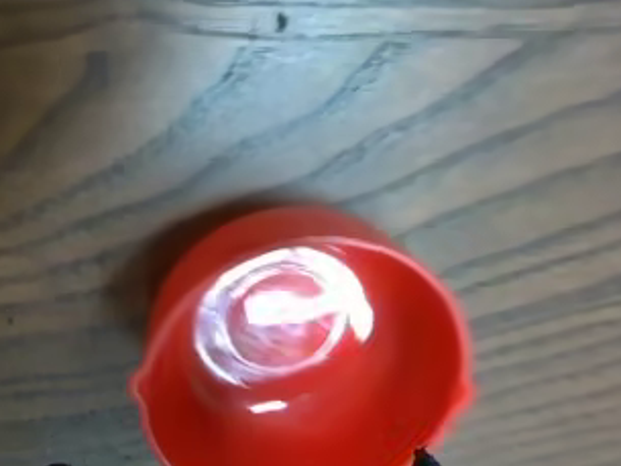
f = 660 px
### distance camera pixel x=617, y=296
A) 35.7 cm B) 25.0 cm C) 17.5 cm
C

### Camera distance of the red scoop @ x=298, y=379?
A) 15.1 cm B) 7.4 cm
A

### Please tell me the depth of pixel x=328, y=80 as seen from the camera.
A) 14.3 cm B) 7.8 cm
A

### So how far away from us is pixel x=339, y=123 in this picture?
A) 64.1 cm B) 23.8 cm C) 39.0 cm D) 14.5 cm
D

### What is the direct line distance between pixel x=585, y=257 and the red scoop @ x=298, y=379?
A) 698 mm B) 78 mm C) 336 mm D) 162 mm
B

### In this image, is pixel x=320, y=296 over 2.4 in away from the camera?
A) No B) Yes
B

